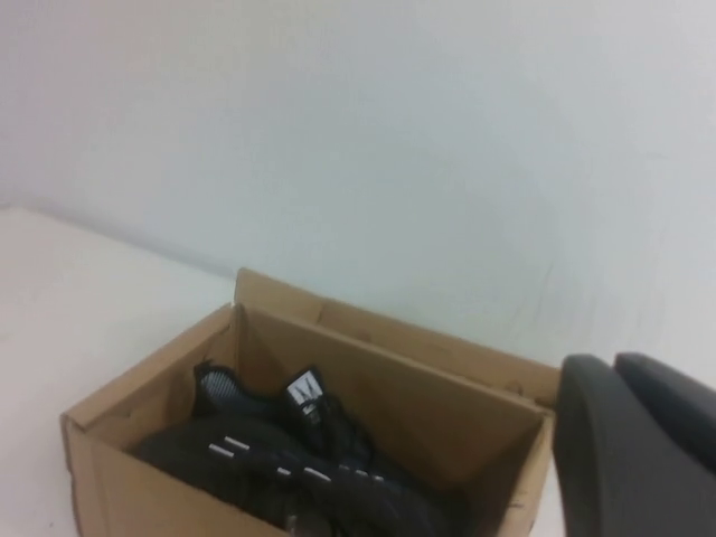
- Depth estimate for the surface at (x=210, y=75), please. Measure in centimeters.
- 86.0 cm from the camera.
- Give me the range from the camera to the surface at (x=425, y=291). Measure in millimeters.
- The camera is 847 mm from the surface at (x=425, y=291).
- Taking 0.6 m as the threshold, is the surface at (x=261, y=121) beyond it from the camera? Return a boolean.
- true
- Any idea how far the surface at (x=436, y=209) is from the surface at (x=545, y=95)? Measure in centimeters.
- My estimate is 18.1 cm.
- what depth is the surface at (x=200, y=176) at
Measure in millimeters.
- I'd say 950 mm.
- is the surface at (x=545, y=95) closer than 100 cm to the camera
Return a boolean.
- true
